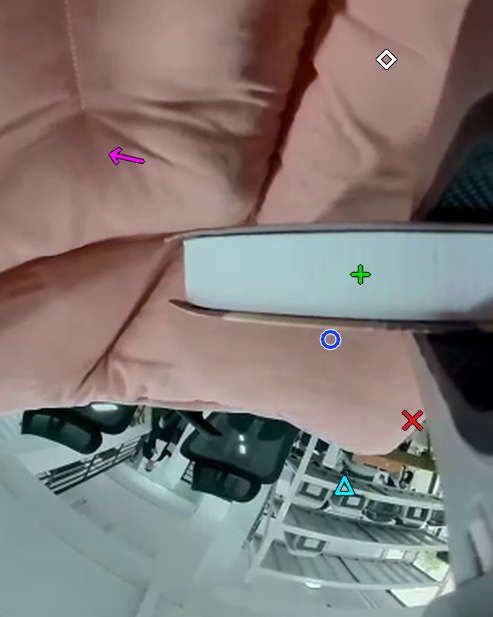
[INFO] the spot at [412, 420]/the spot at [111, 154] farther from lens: The spot at [412, 420].
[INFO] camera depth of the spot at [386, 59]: 9 centimeters.
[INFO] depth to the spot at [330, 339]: 25 centimeters.
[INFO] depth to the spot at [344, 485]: 173 centimeters.
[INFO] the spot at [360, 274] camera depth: 7 centimeters.
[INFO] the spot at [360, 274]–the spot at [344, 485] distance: 234 centimeters.
